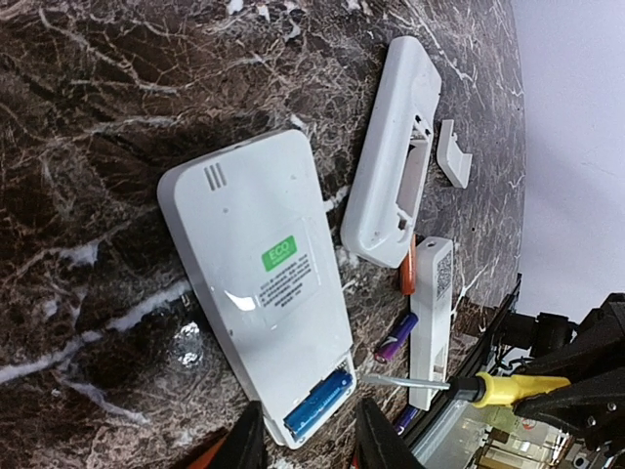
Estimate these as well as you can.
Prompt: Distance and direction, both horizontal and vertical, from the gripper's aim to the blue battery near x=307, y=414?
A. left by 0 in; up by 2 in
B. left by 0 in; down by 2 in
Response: B

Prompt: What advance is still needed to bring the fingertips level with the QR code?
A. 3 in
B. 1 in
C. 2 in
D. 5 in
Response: D

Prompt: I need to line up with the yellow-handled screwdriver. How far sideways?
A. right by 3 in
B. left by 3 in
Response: A

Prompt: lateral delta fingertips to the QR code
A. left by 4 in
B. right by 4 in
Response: B

